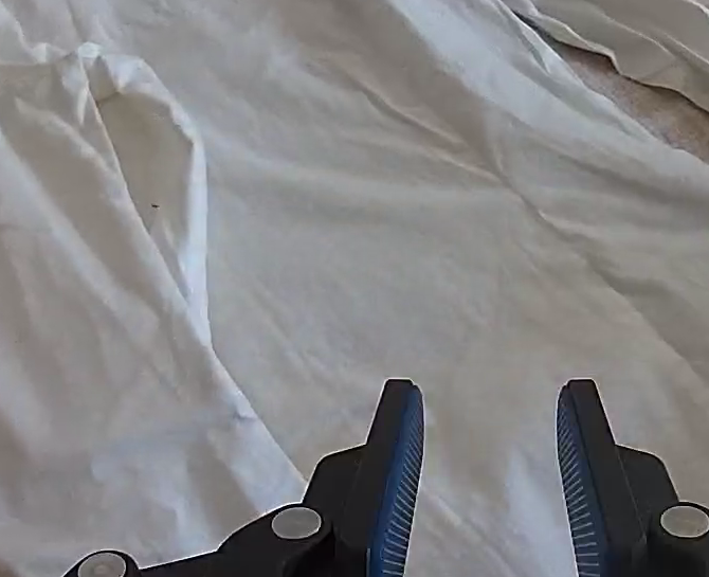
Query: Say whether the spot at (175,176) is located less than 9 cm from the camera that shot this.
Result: No.
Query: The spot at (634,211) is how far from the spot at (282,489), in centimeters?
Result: ~17.6 cm
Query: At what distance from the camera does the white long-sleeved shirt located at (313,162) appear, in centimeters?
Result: Its depth is about 24.2 cm.
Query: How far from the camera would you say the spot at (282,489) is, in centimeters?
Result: About 17.2 cm from the camera.
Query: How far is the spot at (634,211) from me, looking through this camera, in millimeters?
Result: That's 246 mm.
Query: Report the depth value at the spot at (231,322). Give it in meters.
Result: Somewhere near 0.199 m.
